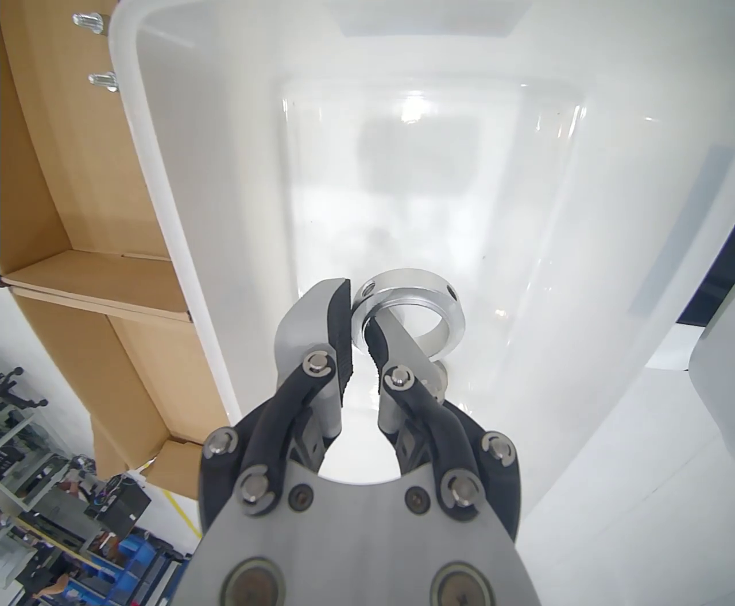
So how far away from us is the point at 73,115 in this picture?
~18.8 cm
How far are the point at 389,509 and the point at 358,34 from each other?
~20.7 cm
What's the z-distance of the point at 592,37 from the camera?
~11.7 cm
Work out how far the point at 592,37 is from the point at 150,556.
~518.4 cm
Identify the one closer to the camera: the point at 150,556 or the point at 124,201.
The point at 124,201
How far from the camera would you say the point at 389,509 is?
~6.2 cm
